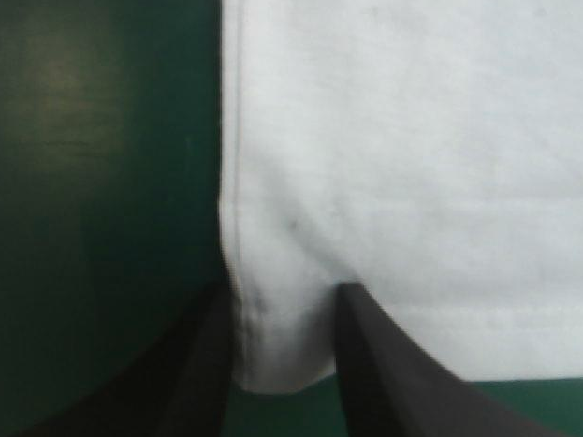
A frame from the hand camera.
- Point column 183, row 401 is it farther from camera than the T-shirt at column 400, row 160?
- nope
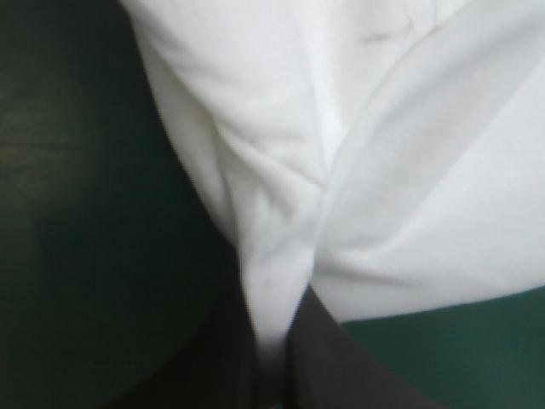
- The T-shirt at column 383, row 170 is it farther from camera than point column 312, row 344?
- yep
